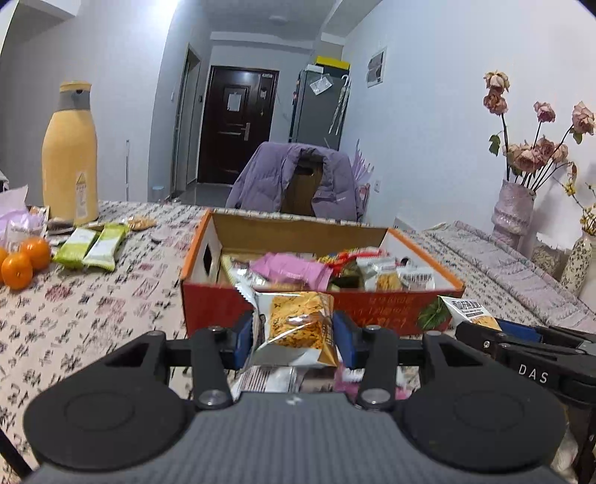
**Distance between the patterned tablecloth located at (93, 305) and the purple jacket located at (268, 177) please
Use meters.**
The direct distance between the patterned tablecloth located at (93, 305) and the purple jacket located at (268, 177) works out to 1.037 metres.

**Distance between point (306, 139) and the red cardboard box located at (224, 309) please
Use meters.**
The direct distance between point (306, 139) and the red cardboard box located at (224, 309) works out to 3.030 metres.

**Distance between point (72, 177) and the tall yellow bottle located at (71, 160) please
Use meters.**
The direct distance between point (72, 177) and the tall yellow bottle located at (71, 160) works out to 0.034 metres.

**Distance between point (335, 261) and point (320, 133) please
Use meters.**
The direct distance between point (335, 261) and point (320, 133) works out to 2.905 metres.

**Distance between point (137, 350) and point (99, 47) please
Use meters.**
The direct distance between point (137, 350) and point (99, 47) works out to 3.339 metres.

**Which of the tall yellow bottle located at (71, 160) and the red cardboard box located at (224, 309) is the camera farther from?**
As for the tall yellow bottle located at (71, 160) and the red cardboard box located at (224, 309), the farther away is the tall yellow bottle.

